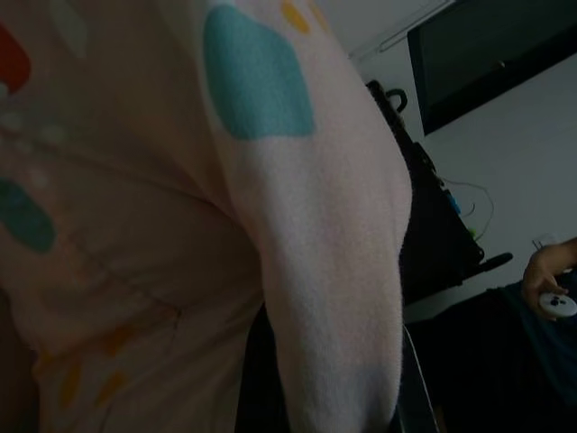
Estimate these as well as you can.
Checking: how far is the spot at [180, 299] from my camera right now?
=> 4.2 inches.
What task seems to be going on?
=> Handling a piece of soft fabric
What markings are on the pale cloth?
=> Rounded colored patches, including teal and orange
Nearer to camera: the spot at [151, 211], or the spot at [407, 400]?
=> The spot at [407, 400].
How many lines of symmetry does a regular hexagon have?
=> A regular hexagon has six lines of symmetry.
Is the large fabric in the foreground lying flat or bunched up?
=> Bunched up
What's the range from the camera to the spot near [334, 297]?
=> 2.2 inches.
